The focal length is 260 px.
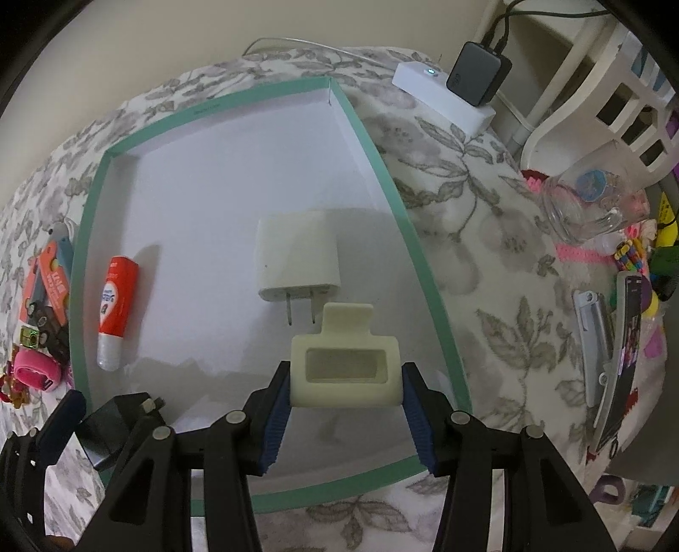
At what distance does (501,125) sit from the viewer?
269mm

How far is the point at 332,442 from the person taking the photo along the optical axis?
0.427 ft

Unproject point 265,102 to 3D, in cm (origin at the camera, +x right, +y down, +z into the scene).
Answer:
(-7.2, -17.9, 18.0)

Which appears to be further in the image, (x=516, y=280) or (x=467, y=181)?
(x=467, y=181)

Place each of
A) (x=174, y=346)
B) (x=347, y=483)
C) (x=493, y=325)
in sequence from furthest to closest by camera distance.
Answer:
(x=493, y=325), (x=174, y=346), (x=347, y=483)

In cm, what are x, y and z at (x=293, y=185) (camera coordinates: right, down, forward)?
(-3.6, -7.9, 16.8)

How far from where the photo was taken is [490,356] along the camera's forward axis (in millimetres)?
152

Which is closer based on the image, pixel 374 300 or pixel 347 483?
pixel 347 483

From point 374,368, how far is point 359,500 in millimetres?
88

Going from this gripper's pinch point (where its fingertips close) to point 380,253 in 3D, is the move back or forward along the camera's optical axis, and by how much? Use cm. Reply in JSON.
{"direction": "forward", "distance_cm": 3.0}

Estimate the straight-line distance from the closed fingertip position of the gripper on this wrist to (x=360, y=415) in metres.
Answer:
0.030

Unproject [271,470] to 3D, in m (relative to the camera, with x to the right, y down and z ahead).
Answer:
(-0.042, 0.098, 0.122)

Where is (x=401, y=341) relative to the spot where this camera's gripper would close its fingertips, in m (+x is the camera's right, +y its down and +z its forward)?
(0.032, -0.012, 0.018)

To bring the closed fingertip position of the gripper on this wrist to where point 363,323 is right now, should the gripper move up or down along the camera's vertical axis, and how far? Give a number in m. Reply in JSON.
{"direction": "up", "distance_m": 0.025}

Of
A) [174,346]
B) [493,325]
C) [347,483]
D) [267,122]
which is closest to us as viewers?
[347,483]

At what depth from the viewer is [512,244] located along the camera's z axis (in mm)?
177

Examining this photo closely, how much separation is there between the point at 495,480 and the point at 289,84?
1.181 ft

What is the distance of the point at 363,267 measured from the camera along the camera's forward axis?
0.156m

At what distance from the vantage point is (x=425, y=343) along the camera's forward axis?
5.82 inches

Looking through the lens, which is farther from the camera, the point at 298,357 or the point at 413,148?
the point at 413,148

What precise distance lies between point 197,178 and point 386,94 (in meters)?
0.209

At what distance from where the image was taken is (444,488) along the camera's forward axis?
0.127 meters

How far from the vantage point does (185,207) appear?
15.8 centimetres

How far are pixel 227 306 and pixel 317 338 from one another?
6.4 centimetres

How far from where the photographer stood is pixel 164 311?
0.455ft

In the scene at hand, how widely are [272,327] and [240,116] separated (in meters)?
0.197

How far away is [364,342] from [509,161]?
0.249 meters
